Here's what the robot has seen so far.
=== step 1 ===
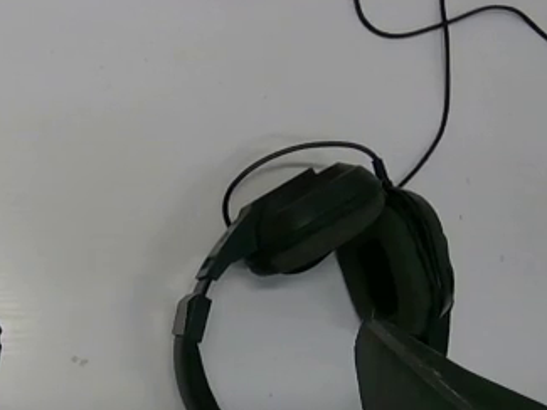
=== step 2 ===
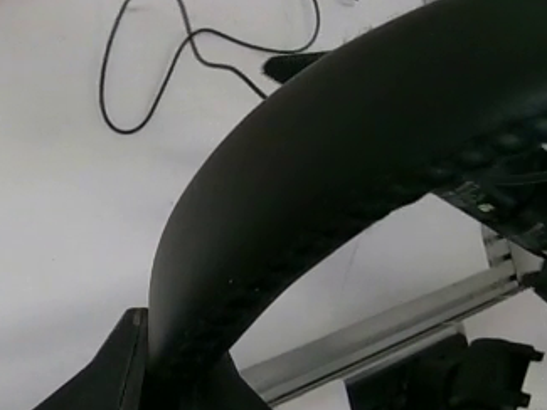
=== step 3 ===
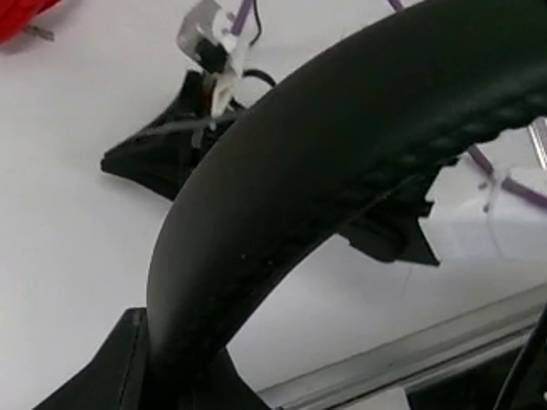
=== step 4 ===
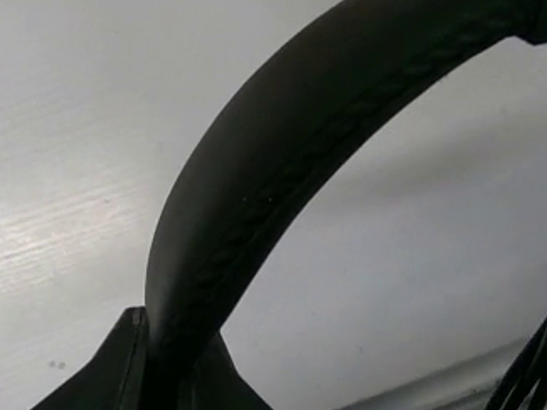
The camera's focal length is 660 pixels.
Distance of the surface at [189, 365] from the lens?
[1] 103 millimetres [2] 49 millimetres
1
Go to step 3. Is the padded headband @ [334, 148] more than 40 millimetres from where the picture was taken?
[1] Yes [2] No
1
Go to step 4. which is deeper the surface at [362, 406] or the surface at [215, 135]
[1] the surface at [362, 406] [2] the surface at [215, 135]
1
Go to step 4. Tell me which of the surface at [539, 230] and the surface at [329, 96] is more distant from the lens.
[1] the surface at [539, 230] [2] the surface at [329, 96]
1
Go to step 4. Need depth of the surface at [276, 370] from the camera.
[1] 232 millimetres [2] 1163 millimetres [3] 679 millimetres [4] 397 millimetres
4
